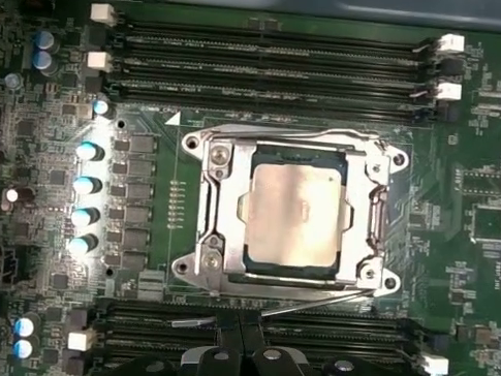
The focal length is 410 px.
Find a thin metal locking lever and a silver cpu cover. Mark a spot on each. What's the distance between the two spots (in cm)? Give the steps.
Thin metal locking lever: pixel (322, 301), depth ≈ 18.2 cm
Silver cpu cover: pixel (224, 219), depth ≈ 17.8 cm
Gap in the image plane ≈ 5.7 cm
Depth gap = 18.2 - 17.8 = 0.4 cm
Total distance = √(gap in the image plane² + depth gap²) = √(5.7² + 0.4²) = 5.7 cm
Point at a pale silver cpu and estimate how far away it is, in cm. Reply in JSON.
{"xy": [295, 217], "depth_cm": 17.7}
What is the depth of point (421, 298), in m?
0.18
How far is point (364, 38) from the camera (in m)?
0.18
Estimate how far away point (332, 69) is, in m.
0.18
